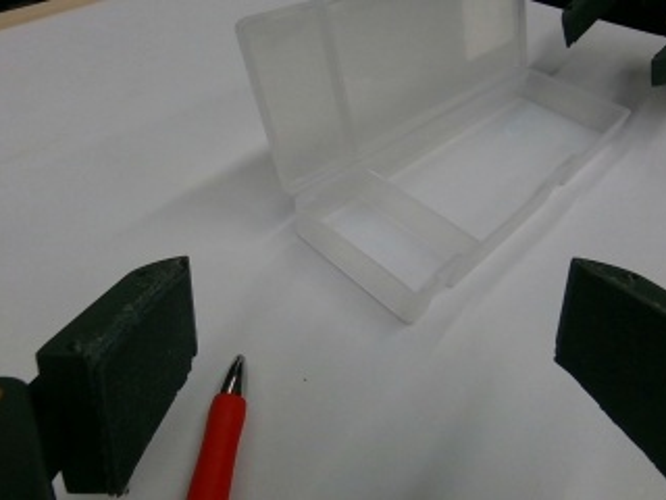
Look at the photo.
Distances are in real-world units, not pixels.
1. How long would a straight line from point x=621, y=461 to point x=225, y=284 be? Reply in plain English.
15.9 cm or so.
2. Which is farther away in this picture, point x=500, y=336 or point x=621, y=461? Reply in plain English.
Point x=500, y=336 is deeper.
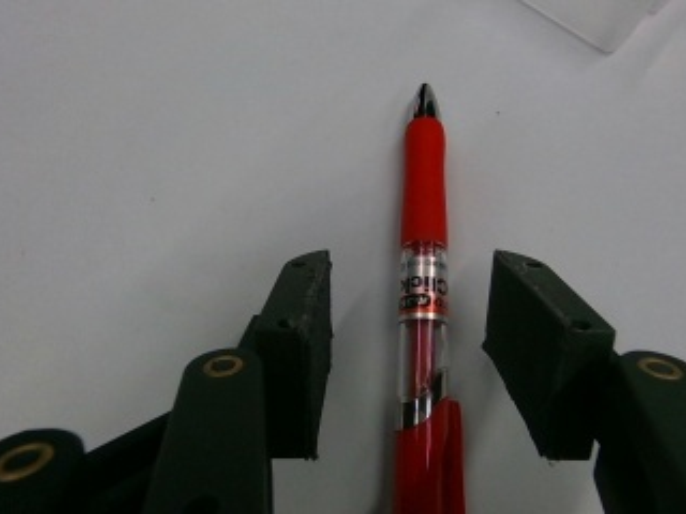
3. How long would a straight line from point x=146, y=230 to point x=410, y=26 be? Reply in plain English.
11.1 cm or so.
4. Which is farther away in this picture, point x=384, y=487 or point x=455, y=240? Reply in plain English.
Point x=455, y=240 is deeper.
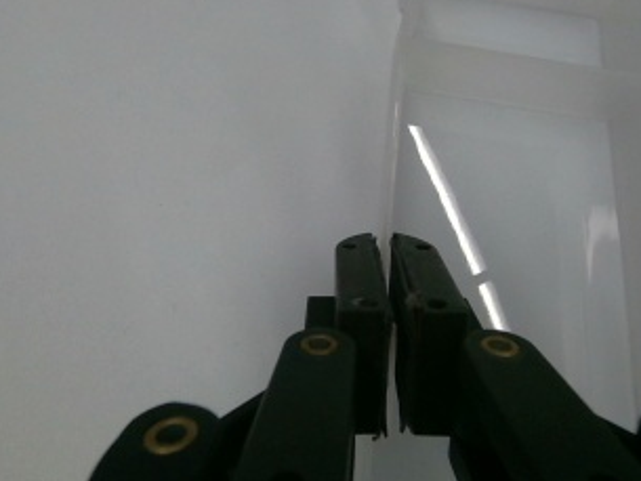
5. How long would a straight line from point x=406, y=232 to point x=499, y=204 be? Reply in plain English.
2.8 cm or so.
